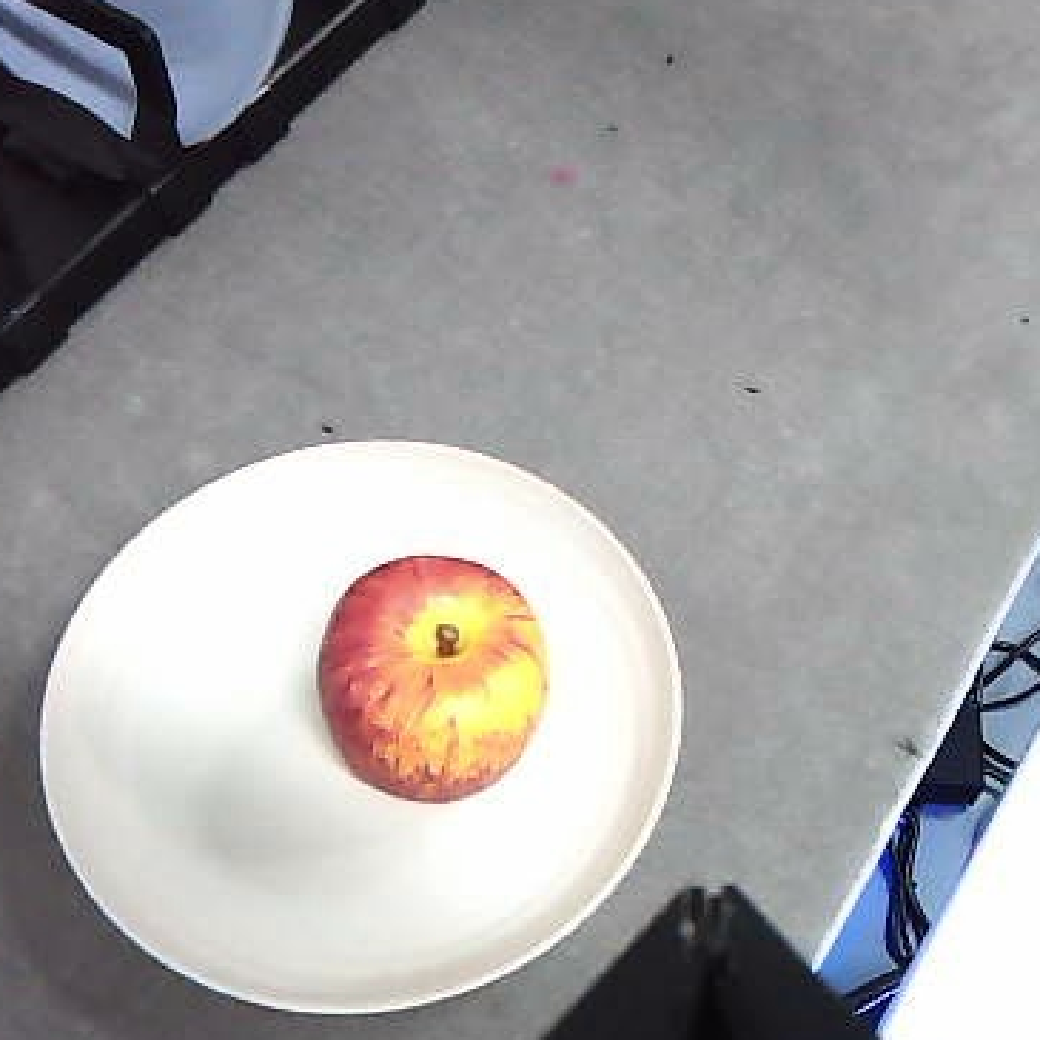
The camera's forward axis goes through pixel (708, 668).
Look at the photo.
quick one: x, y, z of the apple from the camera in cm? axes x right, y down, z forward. (-8.7, -0.6, 40.6)
